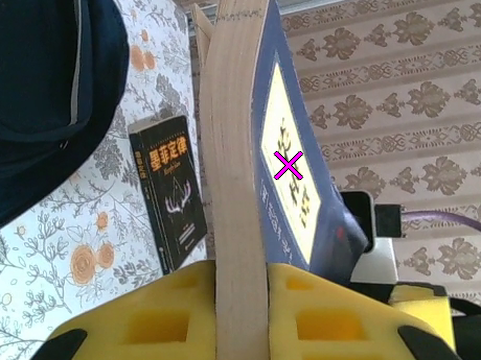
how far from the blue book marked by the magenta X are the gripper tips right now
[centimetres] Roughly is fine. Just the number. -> 5
